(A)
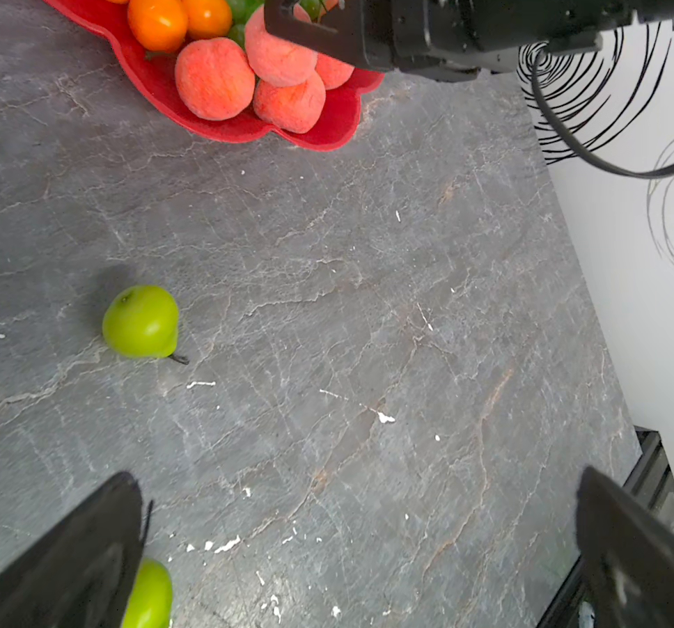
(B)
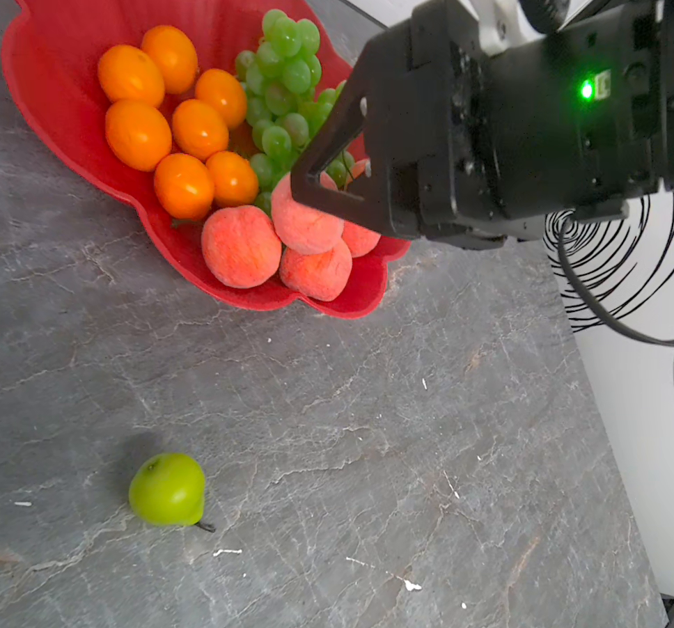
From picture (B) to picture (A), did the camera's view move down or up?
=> down
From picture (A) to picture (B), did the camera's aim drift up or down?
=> up
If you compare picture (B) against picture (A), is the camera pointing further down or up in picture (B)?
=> up
